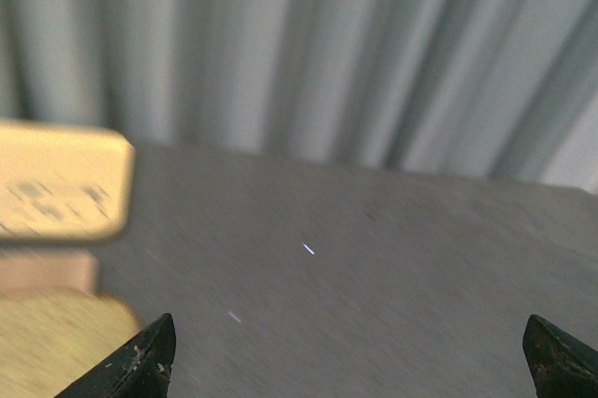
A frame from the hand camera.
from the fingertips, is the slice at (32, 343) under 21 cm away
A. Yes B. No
B.
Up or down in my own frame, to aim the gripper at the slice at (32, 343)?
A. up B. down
B.
